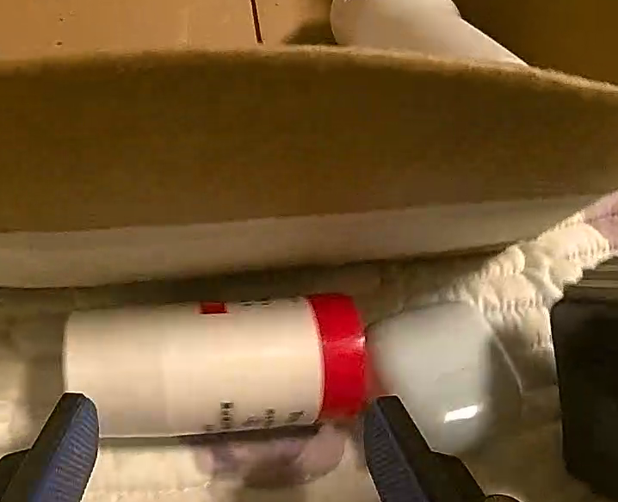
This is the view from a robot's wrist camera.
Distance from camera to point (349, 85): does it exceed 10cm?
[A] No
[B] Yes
A
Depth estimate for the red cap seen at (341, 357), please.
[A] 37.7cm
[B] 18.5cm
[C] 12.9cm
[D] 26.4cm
C
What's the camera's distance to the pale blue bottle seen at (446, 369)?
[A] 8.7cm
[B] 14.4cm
B
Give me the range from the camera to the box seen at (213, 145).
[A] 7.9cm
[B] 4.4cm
A
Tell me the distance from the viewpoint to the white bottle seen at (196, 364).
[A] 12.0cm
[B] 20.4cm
A
